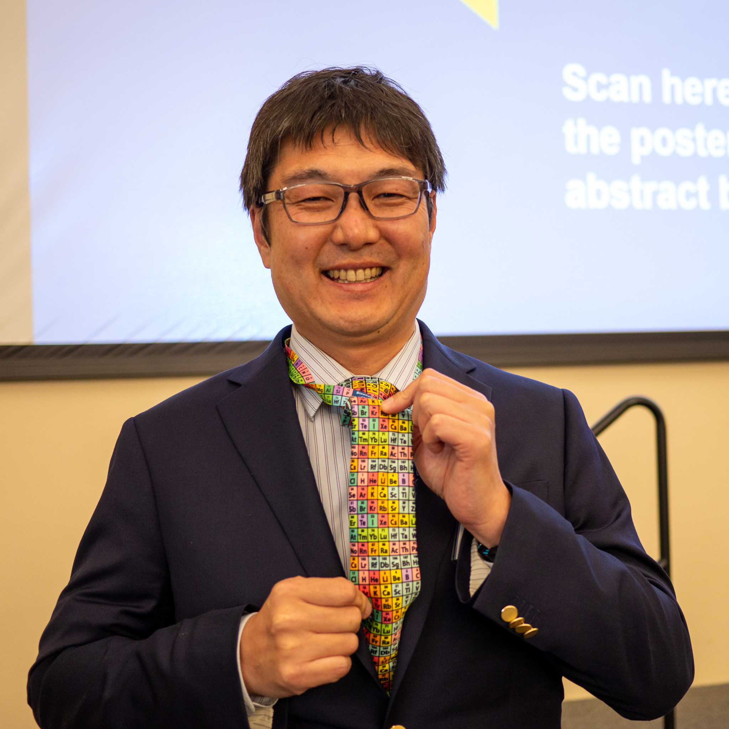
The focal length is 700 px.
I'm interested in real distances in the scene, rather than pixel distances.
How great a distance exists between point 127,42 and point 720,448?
2.77 m

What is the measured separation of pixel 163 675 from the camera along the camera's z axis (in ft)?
3.38

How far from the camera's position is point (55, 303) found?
234 cm

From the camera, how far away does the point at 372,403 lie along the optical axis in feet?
3.72

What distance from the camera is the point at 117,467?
122 cm

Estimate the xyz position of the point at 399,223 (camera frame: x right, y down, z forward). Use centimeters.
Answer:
(6, -24, 120)

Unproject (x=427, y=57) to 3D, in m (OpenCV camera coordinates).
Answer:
(0.23, -1.13, 2.59)

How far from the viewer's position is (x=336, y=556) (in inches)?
43.7

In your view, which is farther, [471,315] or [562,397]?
[471,315]

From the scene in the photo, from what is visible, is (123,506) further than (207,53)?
No

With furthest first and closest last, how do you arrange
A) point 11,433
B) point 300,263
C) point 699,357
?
point 699,357 → point 11,433 → point 300,263

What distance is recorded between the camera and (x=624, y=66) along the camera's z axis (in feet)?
9.01

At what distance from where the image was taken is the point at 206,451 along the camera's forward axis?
122cm

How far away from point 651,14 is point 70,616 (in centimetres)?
289

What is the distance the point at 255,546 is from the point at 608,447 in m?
2.10

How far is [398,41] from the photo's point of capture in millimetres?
2564

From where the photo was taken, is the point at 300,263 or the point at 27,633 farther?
the point at 27,633

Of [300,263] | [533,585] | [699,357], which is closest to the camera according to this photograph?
[533,585]

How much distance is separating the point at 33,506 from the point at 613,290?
2.27 meters

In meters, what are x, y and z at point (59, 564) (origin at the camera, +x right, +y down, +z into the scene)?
(-1.04, 0.68, 2.40)

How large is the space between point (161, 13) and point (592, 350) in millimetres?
1979

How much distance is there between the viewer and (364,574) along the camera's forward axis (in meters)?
1.05

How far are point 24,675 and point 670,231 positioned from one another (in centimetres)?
289
